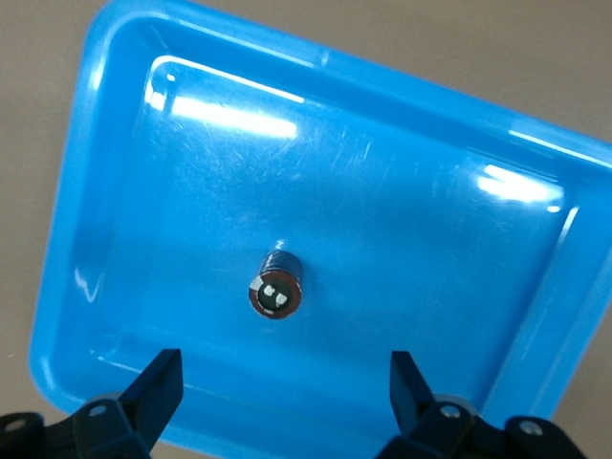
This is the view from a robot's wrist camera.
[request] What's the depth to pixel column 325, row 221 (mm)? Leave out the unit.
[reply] 246
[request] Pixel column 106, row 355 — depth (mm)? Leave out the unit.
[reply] 264
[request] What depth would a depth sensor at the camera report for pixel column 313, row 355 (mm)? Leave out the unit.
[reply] 264
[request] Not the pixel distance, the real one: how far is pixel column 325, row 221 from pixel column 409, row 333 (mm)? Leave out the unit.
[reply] 100
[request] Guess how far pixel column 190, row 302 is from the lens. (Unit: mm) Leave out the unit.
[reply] 258
